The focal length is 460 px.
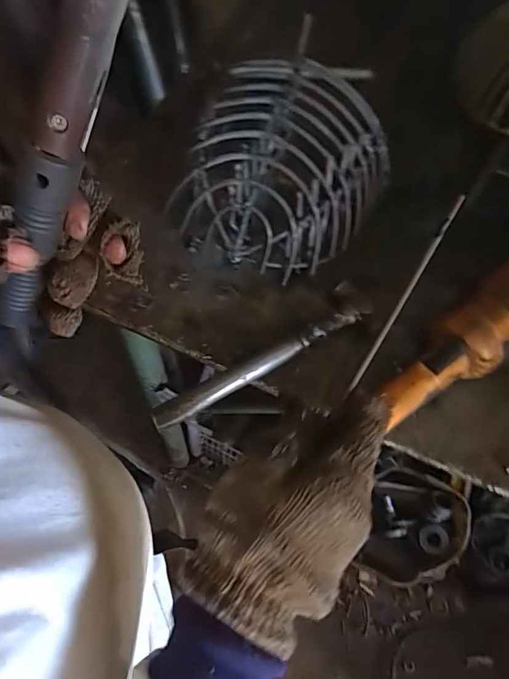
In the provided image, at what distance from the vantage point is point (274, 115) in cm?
43.0

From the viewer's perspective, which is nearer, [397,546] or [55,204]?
[55,204]

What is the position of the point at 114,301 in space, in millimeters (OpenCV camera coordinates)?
(-143, -38, 462)

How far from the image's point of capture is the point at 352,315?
17.75 inches

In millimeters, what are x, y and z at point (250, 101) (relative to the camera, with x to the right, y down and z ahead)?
(-5, -222, 440)

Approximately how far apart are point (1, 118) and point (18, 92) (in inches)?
4.32

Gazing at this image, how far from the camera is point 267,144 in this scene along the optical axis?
424 millimetres

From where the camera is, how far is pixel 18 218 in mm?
254

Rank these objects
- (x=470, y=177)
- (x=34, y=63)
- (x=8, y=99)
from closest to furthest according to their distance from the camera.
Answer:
1. (x=470, y=177)
2. (x=34, y=63)
3. (x=8, y=99)

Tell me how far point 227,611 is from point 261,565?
0.092ft

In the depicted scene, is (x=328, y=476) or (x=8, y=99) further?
(x=8, y=99)

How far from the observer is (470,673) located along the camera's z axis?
41.86 inches

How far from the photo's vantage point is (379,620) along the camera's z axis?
111.7 centimetres

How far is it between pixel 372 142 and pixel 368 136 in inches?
0.44

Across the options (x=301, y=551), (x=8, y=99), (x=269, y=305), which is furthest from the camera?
(x=8, y=99)

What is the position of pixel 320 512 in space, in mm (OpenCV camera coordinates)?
(34, 90, 241)

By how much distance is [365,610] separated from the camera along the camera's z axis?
1.124 metres

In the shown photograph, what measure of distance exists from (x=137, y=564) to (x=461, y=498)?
3.056 feet

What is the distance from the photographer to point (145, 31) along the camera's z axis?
1087 millimetres

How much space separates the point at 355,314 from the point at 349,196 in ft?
0.379

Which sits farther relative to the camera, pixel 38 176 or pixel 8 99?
pixel 8 99

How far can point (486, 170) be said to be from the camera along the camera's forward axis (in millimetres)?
585

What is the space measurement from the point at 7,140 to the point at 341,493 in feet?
4.071
